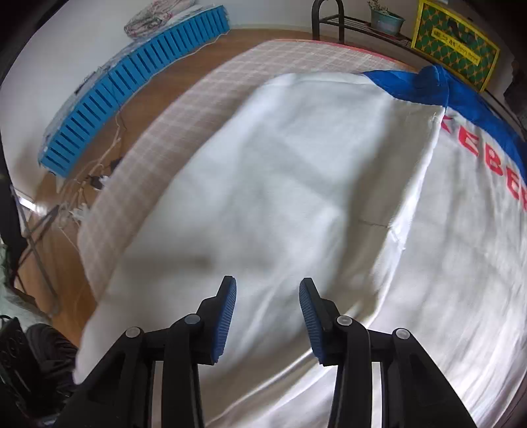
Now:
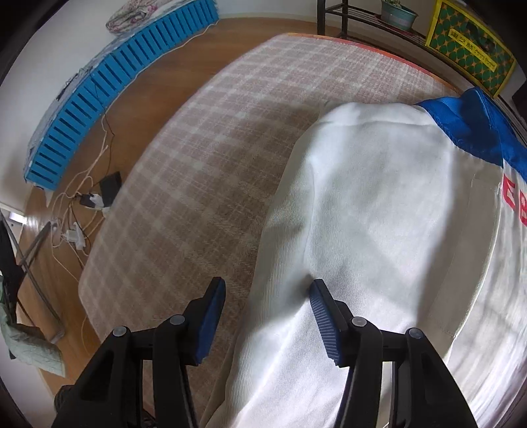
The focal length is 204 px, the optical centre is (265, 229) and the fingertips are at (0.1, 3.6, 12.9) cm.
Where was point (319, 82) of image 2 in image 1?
[285, 70]
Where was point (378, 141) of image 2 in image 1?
[303, 91]
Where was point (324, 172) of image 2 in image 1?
[258, 111]
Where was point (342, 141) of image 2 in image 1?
[277, 94]
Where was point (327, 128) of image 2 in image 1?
[265, 87]
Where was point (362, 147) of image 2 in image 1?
[291, 96]
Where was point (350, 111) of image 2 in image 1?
[288, 77]
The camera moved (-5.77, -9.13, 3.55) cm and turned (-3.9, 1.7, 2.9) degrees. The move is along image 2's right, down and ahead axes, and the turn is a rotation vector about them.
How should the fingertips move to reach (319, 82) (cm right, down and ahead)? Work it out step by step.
Same point in image 1: (285, 70)
Lens distortion: too large to triangulate
Depth: about 20.7 cm
Right of the camera: about 7.0 cm
Down from the camera: about -19.2 cm
Offset = (right, down, depth) - fingertips = (7.0, -19.2, 20.7) - (0.1, 3.6, 12.9) = (6.9, -22.8, 7.8) cm
Would the fingertips close on that exact spot? no
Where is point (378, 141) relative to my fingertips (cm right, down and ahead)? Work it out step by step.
Same point in image 1: (303, 91)
Lens distortion: too large to triangulate
Depth: about 13.9 cm
Right of the camera: about 9.4 cm
Down from the camera: about -7.3 cm
Offset = (right, down, depth) - fingertips = (9.4, -7.3, 13.9) - (0.1, 3.6, 12.9) = (9.3, -10.9, 1.0) cm
Would the fingertips close on that exact spot? no
